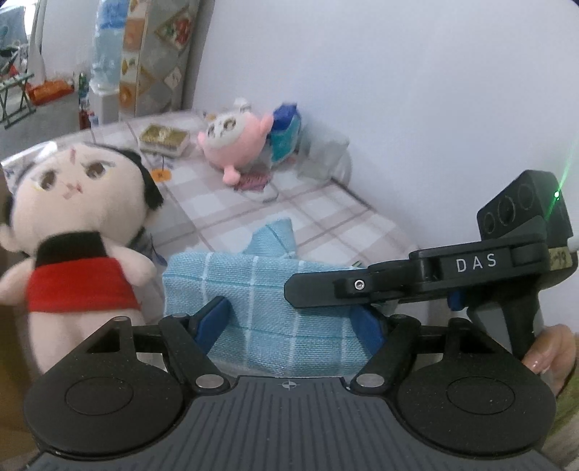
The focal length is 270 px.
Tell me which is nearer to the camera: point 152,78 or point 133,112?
point 152,78

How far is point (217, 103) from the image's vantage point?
63.4 centimetres

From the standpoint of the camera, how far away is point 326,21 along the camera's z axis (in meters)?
0.361

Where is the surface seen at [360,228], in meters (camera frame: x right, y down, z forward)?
(0.096, -0.017, 0.367)

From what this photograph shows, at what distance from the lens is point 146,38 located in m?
0.456

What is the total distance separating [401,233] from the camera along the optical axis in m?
0.377

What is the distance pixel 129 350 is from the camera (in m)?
0.068

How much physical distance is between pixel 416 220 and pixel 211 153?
322 mm

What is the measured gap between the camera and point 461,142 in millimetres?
304

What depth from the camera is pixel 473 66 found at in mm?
246

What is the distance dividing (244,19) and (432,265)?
65.8 cm

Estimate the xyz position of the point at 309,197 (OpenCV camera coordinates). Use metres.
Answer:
(0.027, -0.062, 0.394)

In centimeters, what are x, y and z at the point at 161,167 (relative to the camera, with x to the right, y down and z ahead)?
(-18.5, -10.3, 35.0)

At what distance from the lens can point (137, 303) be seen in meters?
0.169

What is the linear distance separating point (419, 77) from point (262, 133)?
24.3cm

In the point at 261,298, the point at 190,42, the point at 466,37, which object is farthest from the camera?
the point at 190,42

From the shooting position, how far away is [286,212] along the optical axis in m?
0.354

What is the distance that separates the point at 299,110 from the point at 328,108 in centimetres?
6.7

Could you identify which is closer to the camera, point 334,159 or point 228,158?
point 228,158

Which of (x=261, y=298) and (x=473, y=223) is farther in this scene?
(x=473, y=223)

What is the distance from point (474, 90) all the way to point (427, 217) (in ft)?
0.672

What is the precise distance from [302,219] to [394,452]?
0.324m

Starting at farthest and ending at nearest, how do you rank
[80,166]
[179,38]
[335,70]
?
[179,38] > [335,70] > [80,166]
